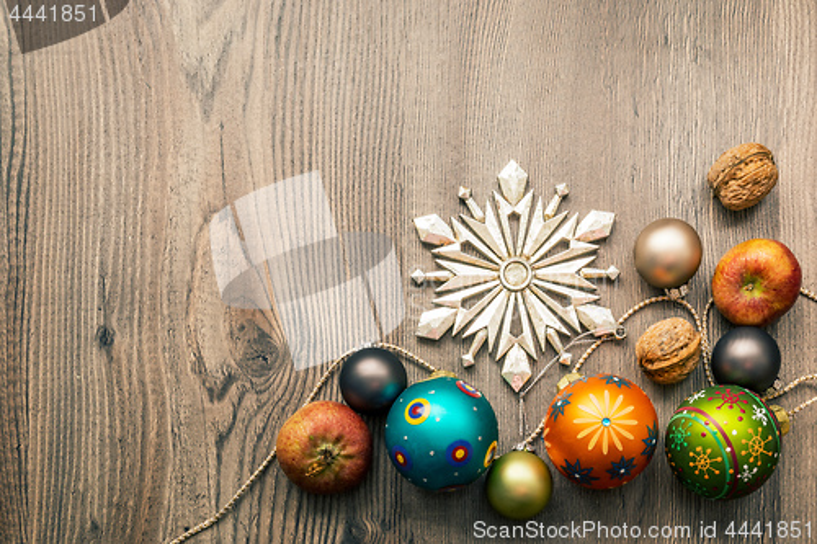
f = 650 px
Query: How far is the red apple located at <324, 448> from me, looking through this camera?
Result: Approx. 39.5 centimetres.
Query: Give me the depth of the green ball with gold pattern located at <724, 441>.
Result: Approx. 37.8 centimetres.
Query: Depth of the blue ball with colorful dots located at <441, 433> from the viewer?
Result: Approx. 37.2 centimetres.
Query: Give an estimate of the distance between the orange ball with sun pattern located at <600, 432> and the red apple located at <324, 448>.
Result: Approx. 16.3 centimetres.
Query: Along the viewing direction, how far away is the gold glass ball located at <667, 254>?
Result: Approx. 41.9 centimetres.
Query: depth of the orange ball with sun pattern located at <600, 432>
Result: Approx. 37.9 centimetres.
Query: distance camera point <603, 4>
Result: Approx. 45.3 centimetres.
